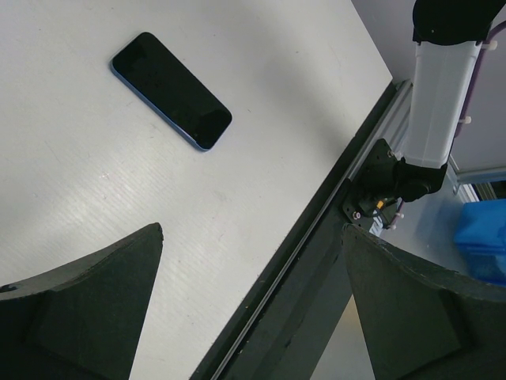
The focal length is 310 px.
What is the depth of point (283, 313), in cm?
43.7
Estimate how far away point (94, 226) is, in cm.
31.4
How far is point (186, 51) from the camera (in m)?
0.392
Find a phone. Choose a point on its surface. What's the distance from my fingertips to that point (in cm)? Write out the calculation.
Where the fingertips would meet: pixel (251, 230), depth ≈ 14.9 cm
Phone: pixel (145, 65), depth ≈ 35.3 cm
Forward = object depth - fingertip depth = 35.3 - 14.9 = 20.4 cm
Right of the fingertips ≈ -12.4 cm
Down from the fingertips ≈ -16.5 cm
Distance = √(forward² + right² + down²) = √(20.4² + (-12.4)² + (-16.5)²) = 29.0 cm
